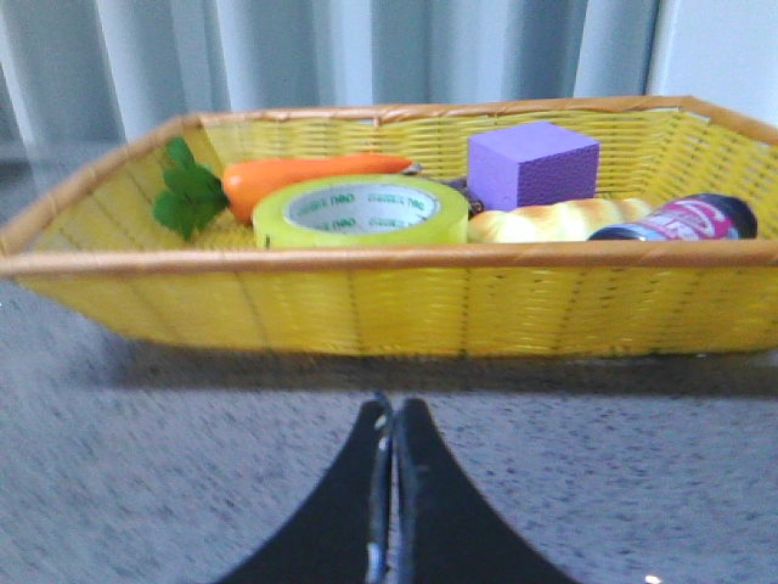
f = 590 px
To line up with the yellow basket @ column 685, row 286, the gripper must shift right.
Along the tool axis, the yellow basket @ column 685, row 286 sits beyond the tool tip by 10.9 centimetres.
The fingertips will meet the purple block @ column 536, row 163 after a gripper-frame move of 8.9 centimetres right, 1.0 centimetres up and 26.2 centimetres forward.
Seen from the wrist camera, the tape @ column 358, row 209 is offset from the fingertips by 1.8 centimetres left.
